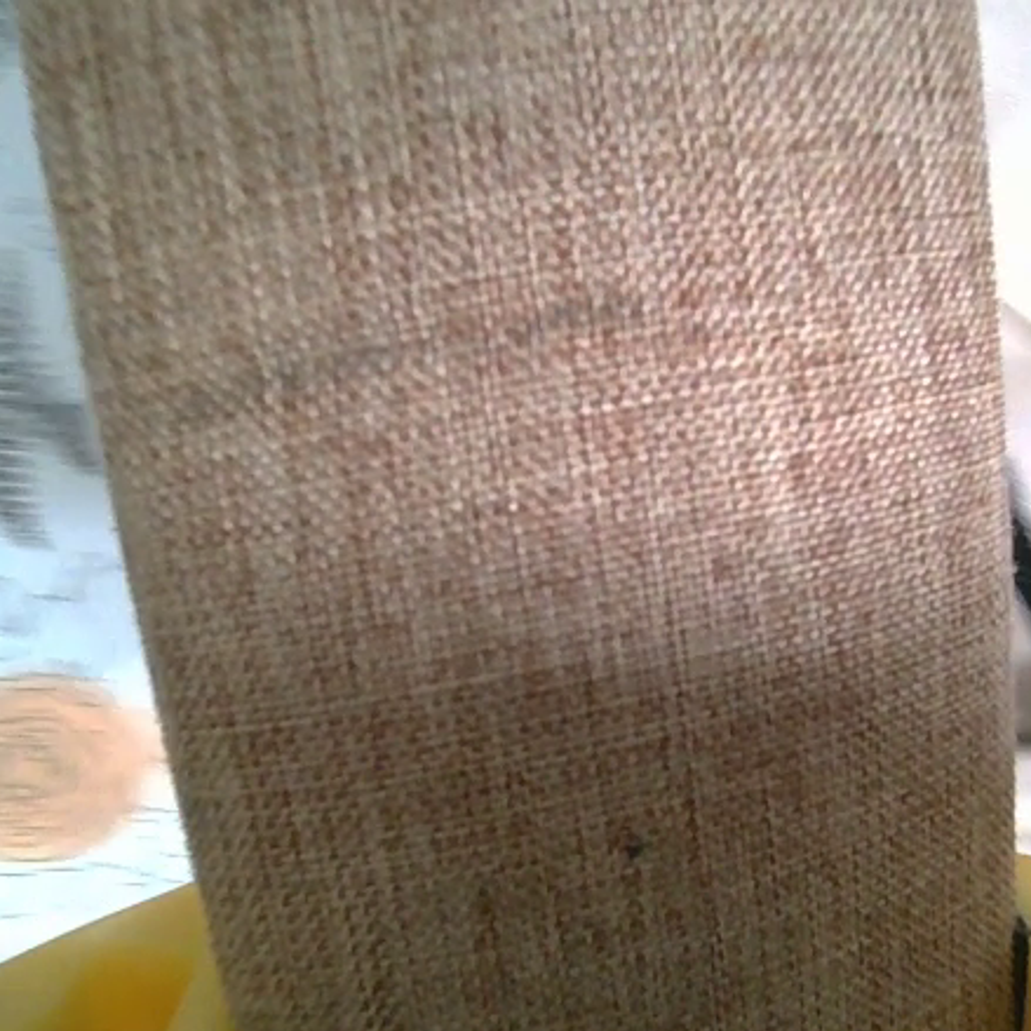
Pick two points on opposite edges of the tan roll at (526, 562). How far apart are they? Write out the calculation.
Real size ≈ 5.3 cm
Endpoints: (127, 566), (1006, 559)
Size in pixels = sqrt((1006 - 127)^2 + (566 - 559)^2) = 879 px
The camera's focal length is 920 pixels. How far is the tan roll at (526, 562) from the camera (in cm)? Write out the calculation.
Distance from the camera = focal length * real size / size in pixels = 920 * 5.3 / 879 = 5.5 cm
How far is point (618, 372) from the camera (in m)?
0.051
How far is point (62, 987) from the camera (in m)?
0.062
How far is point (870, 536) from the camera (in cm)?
5.5
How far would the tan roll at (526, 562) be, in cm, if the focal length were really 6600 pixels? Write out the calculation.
Distance from the camera = focal length * real size / size in pixels = 6600 * 5.3 / 879 = 39.8 cm
